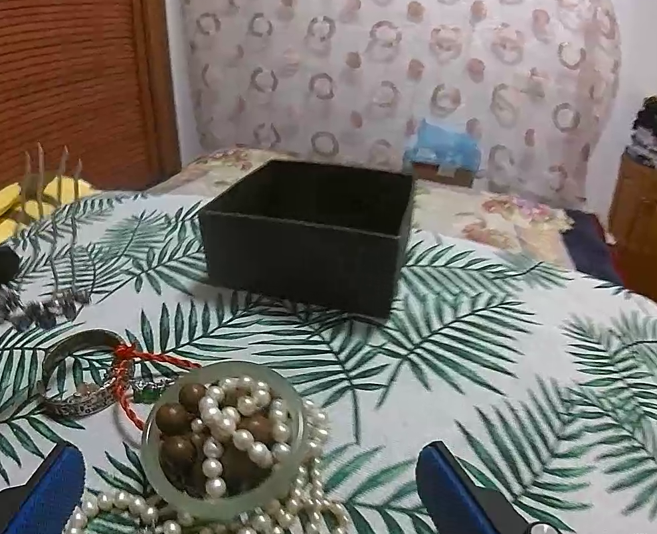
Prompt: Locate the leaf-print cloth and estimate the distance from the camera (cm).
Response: (485,417), 19 centimeters

